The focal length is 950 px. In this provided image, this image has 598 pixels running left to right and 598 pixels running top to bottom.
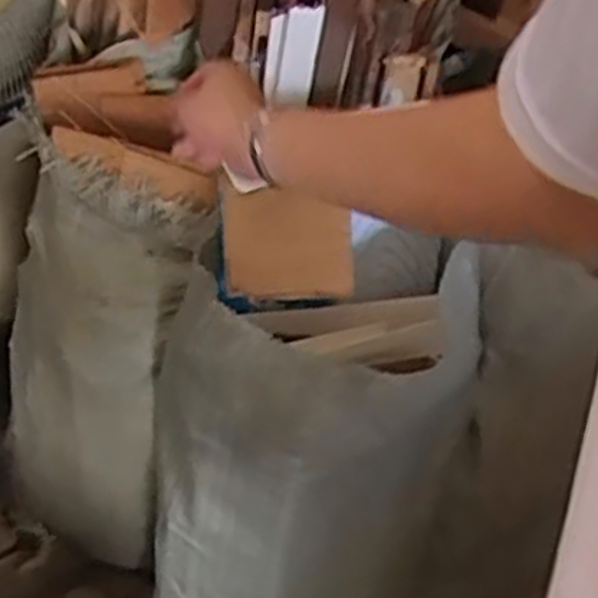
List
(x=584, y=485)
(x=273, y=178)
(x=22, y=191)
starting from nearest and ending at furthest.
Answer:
(x=584, y=485)
(x=273, y=178)
(x=22, y=191)

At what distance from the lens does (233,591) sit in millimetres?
1118

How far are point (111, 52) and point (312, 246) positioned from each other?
1.190 ft

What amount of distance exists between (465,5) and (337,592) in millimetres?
785

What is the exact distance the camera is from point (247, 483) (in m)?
1.04

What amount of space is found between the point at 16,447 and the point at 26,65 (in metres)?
0.55

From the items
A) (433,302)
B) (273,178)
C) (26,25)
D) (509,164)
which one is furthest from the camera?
(26,25)

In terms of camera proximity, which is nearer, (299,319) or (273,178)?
(273,178)

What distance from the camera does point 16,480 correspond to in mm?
1432

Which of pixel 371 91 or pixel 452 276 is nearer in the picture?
pixel 452 276

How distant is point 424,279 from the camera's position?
108.1cm

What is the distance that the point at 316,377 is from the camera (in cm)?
85.1

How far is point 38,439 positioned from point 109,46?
55.7cm

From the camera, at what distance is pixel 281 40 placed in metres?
1.08

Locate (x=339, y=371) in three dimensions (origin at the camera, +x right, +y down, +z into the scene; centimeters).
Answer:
(3.5, 6.5, 85.5)

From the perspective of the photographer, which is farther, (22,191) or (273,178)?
(22,191)

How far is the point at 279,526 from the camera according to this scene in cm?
107.3

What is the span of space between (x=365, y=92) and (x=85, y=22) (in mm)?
373

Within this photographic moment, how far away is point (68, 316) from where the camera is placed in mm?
1106

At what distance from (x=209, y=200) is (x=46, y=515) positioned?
0.62 metres

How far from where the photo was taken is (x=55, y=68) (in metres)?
1.11

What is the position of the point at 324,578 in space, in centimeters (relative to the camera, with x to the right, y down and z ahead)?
(3.0, 34.9, 119.1)

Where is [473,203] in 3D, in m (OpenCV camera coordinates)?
(0.096, -0.053, 0.541)
